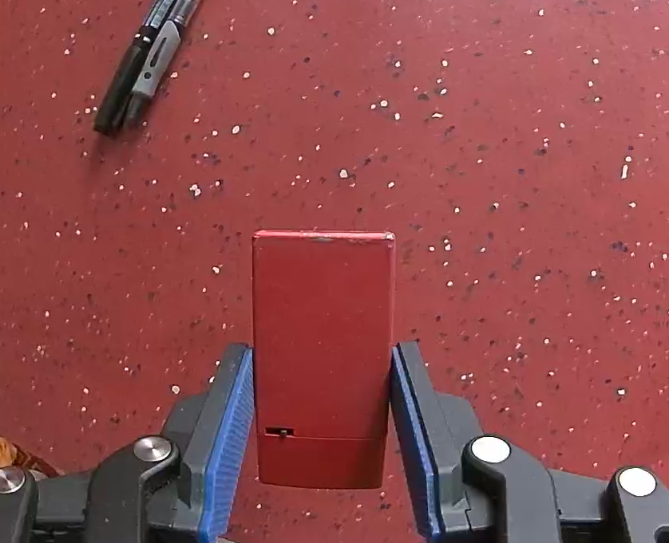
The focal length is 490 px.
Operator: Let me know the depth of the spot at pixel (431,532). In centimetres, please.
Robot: ~7 centimetres
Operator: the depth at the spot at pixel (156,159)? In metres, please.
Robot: ~0.22 metres
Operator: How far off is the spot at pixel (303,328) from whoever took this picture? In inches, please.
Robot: ~5 inches
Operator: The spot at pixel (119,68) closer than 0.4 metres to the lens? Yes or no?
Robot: yes
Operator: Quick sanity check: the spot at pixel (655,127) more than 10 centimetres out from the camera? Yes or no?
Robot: yes
